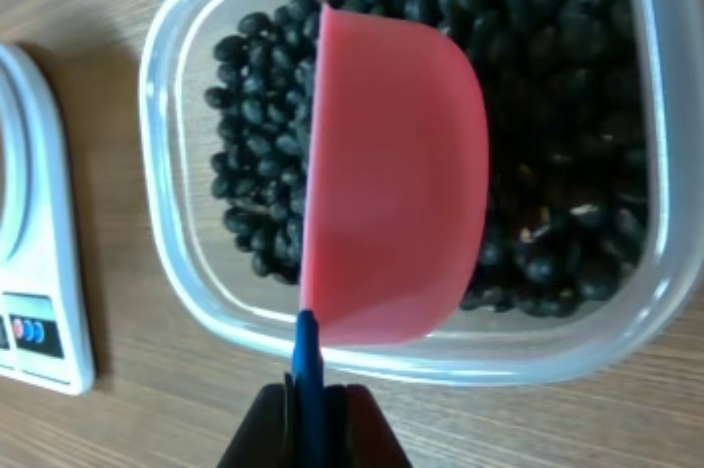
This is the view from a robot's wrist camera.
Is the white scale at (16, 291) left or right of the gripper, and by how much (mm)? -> 189mm left
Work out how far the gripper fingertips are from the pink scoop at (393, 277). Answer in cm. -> Approximately 2.9cm
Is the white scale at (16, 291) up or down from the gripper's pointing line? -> Down
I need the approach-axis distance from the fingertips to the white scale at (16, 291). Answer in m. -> Approximately 0.261m
